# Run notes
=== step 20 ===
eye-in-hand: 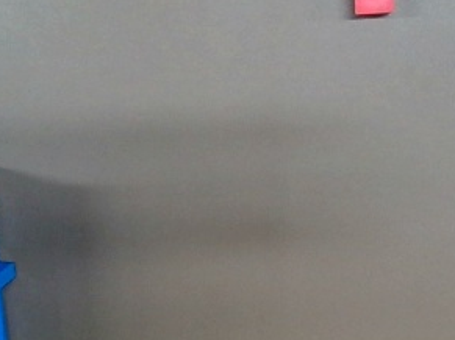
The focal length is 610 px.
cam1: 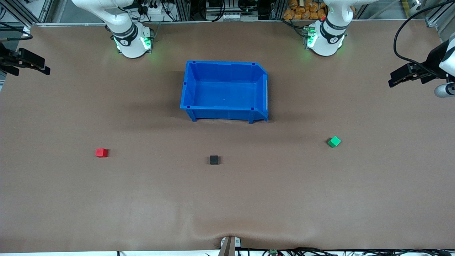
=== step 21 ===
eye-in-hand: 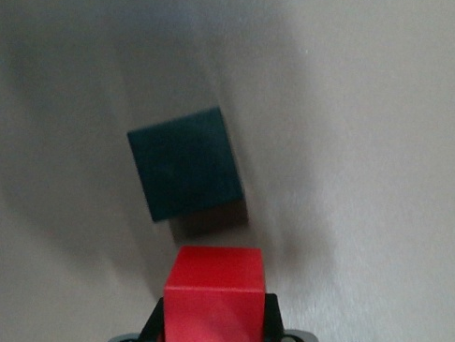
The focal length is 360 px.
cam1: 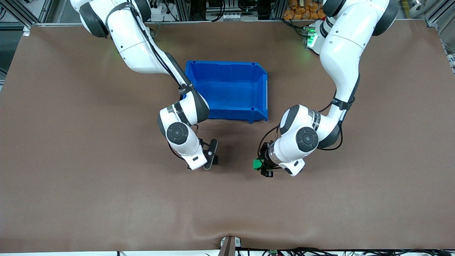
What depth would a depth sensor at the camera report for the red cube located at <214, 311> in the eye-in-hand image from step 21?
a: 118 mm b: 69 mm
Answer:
a
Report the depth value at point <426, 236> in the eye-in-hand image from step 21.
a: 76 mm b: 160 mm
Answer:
b
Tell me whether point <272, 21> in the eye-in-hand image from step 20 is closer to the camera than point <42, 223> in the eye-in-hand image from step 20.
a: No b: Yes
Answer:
b
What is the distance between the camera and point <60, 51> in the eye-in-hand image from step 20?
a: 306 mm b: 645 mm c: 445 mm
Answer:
b
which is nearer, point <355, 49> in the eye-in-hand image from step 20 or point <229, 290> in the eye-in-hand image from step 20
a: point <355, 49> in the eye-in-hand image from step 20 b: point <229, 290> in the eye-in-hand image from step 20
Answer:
a
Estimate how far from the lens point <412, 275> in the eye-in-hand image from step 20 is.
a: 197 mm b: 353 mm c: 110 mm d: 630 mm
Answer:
d
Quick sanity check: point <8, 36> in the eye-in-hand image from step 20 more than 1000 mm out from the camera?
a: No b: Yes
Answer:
a
